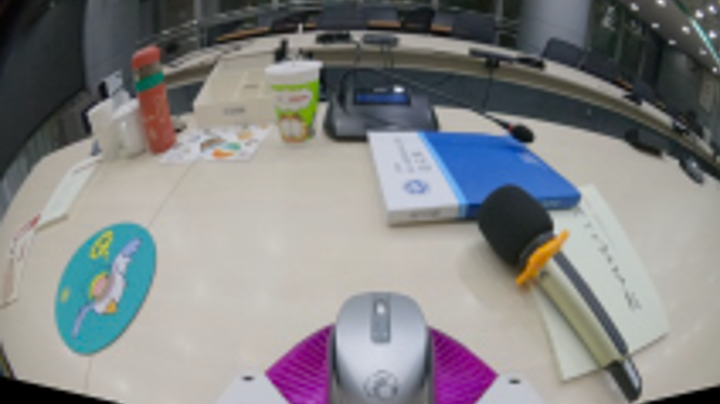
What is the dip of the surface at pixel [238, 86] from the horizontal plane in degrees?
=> 31°
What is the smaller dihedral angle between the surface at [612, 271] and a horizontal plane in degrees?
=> 2°
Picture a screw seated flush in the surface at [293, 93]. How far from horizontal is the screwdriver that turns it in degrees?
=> 1°
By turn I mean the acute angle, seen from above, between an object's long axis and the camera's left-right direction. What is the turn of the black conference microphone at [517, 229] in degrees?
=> 58°
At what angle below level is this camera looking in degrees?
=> 38°
